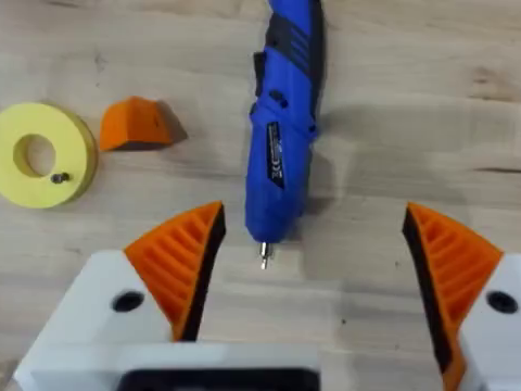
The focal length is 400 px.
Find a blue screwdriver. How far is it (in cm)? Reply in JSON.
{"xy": [283, 121], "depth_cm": 30.8}
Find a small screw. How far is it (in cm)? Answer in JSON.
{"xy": [56, 176], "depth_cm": 32.7}
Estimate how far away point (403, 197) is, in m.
0.356
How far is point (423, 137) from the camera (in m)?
0.350
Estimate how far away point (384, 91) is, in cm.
34.6
